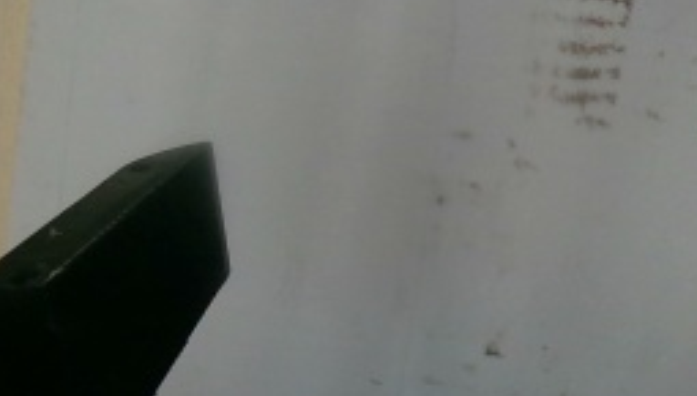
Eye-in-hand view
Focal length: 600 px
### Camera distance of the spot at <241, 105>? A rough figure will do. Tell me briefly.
Roughly 29 cm from the viewpoint.

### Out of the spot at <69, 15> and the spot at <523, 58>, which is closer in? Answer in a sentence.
The spot at <523, 58> is in front.

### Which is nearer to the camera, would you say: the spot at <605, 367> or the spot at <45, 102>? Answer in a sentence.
Pretty sure it's the spot at <605, 367>.

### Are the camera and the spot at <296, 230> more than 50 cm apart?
no

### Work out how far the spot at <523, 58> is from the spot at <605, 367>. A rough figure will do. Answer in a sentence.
They're about 15 cm apart.

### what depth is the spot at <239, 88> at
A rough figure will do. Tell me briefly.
Depth: 29 cm.

